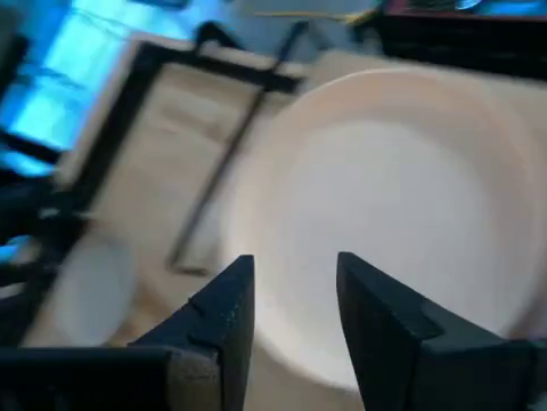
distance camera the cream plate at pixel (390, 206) 22.7 centimeters.
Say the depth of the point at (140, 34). 70.0 centimeters.
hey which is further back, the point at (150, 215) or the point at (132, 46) The point at (132, 46).
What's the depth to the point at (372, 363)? 7.9 centimeters.
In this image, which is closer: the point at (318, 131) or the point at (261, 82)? The point at (318, 131).
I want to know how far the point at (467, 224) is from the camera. 20.1 centimeters.
